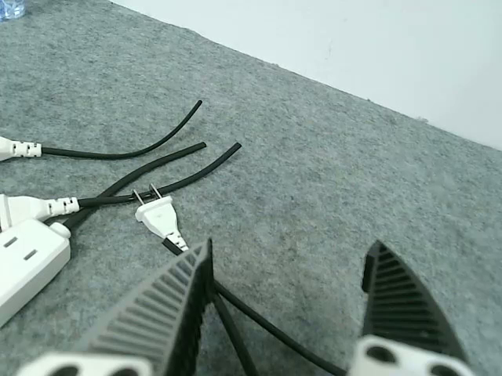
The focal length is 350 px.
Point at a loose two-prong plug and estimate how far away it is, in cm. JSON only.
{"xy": [158, 215], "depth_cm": 19.4}
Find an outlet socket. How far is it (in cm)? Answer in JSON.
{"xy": [23, 262], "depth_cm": 14.9}
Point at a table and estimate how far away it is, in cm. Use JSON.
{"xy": [329, 180], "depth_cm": 26.5}
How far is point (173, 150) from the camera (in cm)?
23.5
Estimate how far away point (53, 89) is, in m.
0.234
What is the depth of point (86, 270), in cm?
17.0
